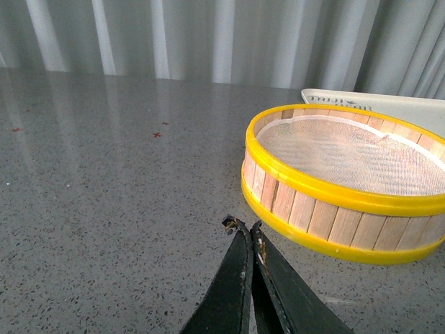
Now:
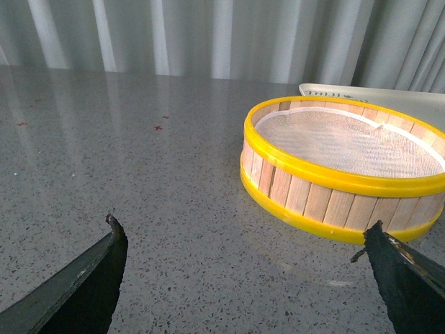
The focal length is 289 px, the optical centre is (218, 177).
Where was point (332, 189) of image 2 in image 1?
[338, 207]
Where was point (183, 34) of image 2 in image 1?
[184, 37]
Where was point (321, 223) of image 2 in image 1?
[326, 241]
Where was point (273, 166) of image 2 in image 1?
[276, 180]
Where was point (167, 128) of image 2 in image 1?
[166, 135]
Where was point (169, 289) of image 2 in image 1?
[166, 313]
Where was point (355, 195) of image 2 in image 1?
[362, 213]
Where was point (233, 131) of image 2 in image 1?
[234, 138]
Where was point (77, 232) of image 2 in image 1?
[70, 249]
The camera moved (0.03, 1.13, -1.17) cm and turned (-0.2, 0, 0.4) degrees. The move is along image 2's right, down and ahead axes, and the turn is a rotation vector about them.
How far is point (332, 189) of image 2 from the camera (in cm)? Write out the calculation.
Same point in image 1: (338, 207)
Lens distortion: small
Corrected for the turn = (338, 207) rotated by (0.2, 0, -0.4) degrees = (338, 205)
Shift in y = 205 − 189 = 16 px
Pixels from centre = 205 − 177 = 28 px
Depth = (focal length × move down − pixels from centre × move ahead) / shift = (289 × 1.13 − 28 × (-1.17)) / 16 = (326.57 − (-32.76)) / 16 = 359.33 / 16 = 22.5 cm
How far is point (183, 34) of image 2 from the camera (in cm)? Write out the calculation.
Same point in image 1: (184, 37)
Lens distortion: small
Corrected for the turn = (184, 37) rotated by (0.2, 0, -0.4) degrees = (183, 36)
Shift in y = 36 − 34 = 2 px, too small to triangulate
Depth ≈ 69.0 cm
